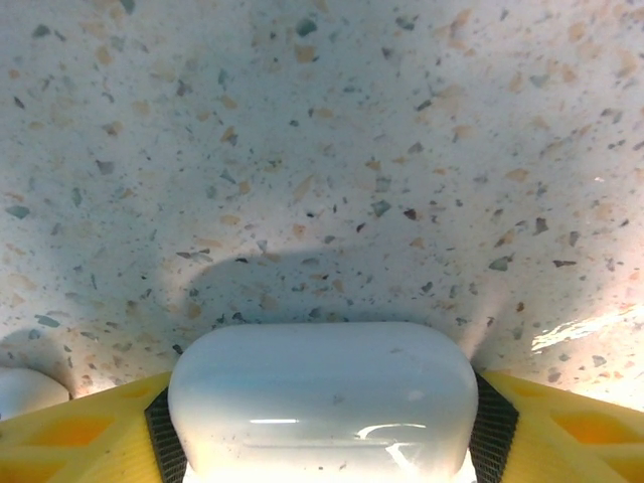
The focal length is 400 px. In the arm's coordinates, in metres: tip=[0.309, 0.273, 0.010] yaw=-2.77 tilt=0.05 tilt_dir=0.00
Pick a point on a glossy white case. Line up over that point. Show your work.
Glossy white case: at (322, 397)
Going straight down, the gripper lands at: (329, 391)
Offset right in the picture ≈ 0.000 m
Offset up in the picture ≈ 0.016 m
Picture right, in the arm's axes = (cos(yaw), sin(yaw)) = (cos(-2.77), sin(-2.77)) = (-0.932, -0.363)
Picture up, in the arm's axes = (-sin(yaw), cos(yaw)) = (0.363, -0.932)
Move = offset right * picture right + offset up * picture up = 0.000 * (-0.932, -0.363) + 0.016 * (0.363, -0.932) = (0.006, -0.015) m
Target = tip + move = (0.309, 0.273) + (0.006, -0.015) = (0.315, 0.258) m
Length of the move = sqrt(0.006^2 + (-0.015)^2) = 0.016 m
Lined up before the move (within 0.02 m)? 0.016 < 0.02, so yes
